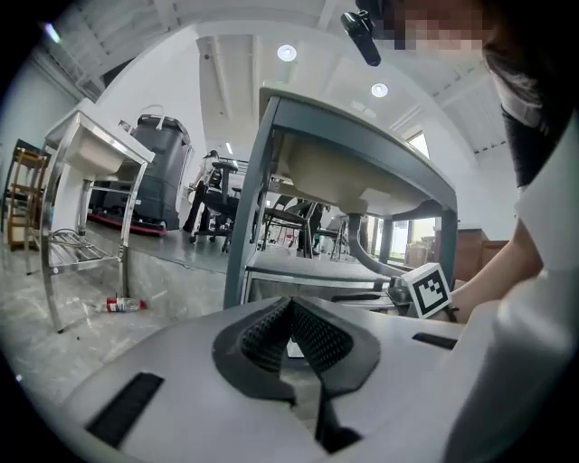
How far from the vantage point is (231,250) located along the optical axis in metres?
0.174

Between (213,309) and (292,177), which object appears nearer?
(292,177)

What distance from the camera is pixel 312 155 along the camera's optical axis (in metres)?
0.287

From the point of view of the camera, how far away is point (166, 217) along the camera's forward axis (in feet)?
3.208

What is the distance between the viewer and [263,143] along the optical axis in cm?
18.5

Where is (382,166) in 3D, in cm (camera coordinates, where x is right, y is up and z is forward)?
(19.2, 13.3, 23.7)

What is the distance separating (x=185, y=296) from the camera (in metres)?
0.493

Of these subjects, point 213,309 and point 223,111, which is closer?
point 213,309

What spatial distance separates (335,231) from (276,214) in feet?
4.714

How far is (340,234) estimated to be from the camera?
221.8 cm

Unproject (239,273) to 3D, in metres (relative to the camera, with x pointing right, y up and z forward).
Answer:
(-0.068, -0.058, 0.174)

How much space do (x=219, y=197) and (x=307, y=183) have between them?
933mm

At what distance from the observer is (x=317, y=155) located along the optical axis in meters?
0.283

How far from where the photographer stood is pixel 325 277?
28.2cm

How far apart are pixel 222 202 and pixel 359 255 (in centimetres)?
105.5

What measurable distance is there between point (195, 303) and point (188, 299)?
0.123ft

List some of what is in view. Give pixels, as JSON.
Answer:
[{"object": "bottle", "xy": [122, 305]}]

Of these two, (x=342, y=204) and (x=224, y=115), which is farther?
(x=224, y=115)
